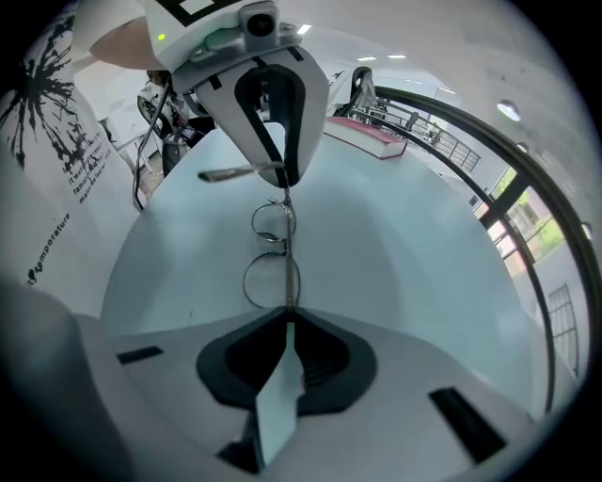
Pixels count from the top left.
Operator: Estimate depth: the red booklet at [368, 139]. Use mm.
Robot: 324 mm
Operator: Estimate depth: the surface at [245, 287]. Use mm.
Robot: 133 mm
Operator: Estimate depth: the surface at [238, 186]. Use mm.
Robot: 221 mm
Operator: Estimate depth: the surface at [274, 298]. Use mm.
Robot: 128 mm
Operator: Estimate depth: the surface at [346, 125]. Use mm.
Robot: 353 mm
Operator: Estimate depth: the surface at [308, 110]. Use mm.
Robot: 88 mm
